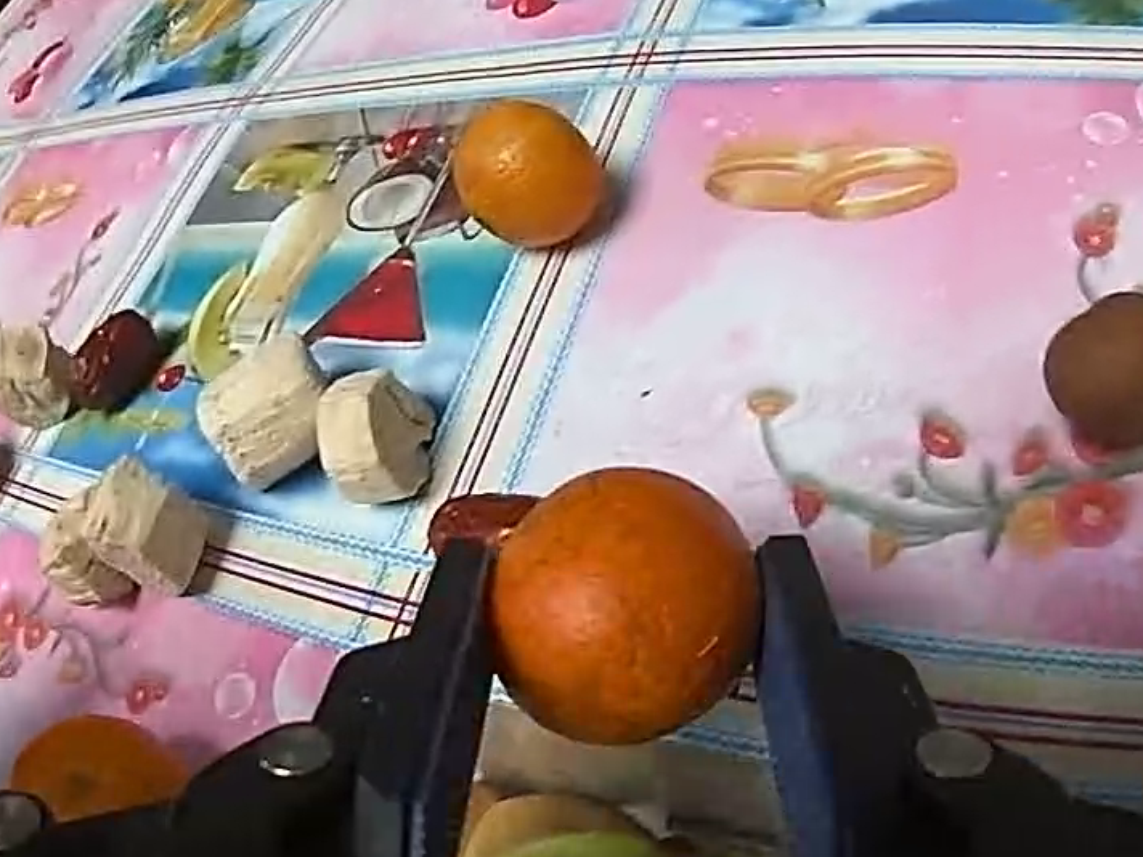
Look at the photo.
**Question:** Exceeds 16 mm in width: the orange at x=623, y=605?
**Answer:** Yes.

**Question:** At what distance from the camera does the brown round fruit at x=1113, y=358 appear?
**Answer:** Approx. 136 mm.

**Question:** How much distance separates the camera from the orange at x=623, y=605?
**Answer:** Approx. 100 mm.

